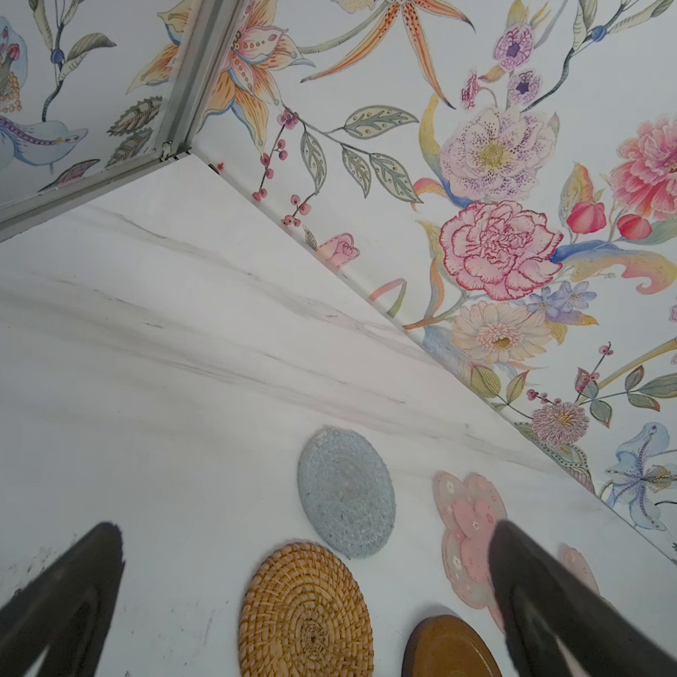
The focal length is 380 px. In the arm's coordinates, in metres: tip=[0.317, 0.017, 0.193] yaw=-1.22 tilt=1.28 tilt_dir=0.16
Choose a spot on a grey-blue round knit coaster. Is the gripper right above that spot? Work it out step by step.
Grey-blue round knit coaster: pixel (343, 478)
Going straight down, the gripper lands at: (119, 644)
Gap right in the image ≈ 0.159 m
Gap up in the image ≈ 0.121 m
Image right, in the arm's axes = (cos(yaw), sin(yaw)) = (cos(-1.22), sin(-1.22)) = (0.344, -0.939)
Image up, in the arm's axes = (-sin(yaw), cos(yaw)) = (0.939, 0.344)
Move = gap right × image right + gap up × image up = 0.159 × (0.344, -0.939) + 0.121 × (0.939, 0.344) = (0.168, -0.108) m
Goal = tip + move = (0.317, 0.017) + (0.168, -0.108) = (0.485, -0.091) m
Length of the move = √(0.168² + (-0.108)²) = 0.200 m
Lined up (within 0.02 m)? 0.200 ≥ 0.02, so no
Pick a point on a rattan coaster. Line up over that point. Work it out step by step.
Rattan coaster: pixel (306, 624)
Going straight down, the gripper lands at: (119, 644)
Gap right in the image ≈ 0.118 m
Gap up in the image ≈ 0.016 m
Image right, in the arm's axes = (cos(yaw), sin(yaw)) = (cos(-1.22), sin(-1.22)) = (0.344, -0.939)
Image up, in the arm's axes = (-sin(yaw), cos(yaw)) = (0.939, 0.344)
Move = gap right × image right + gap up × image up = 0.118 × (0.344, -0.939) + 0.016 × (0.939, 0.344) = (0.056, -0.105) m
Goal = tip + move = (0.317, 0.017) + (0.056, -0.105) = (0.373, -0.088) m
Length of the move = √(0.056² + (-0.105)²) = 0.119 m
Lined up already (within 0.02 m)? 0.119 ≥ 0.02, so no
